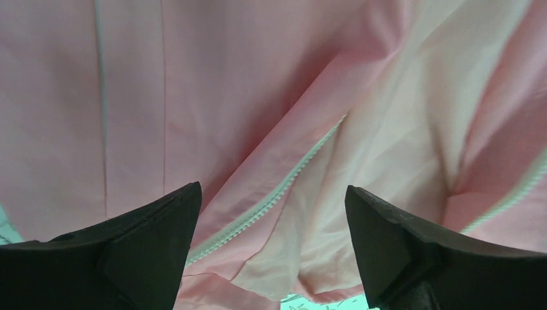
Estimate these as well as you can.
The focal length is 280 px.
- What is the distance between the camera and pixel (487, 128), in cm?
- 16.6 cm from the camera.
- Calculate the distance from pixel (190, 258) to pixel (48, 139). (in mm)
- roughly 106 mm
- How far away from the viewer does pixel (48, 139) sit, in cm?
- Its depth is about 15.5 cm.
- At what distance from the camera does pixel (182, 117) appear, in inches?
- Somewhere near 6.3 in.
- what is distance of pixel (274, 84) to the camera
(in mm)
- Close to 155 mm.
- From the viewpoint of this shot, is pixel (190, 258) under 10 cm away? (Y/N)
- N.
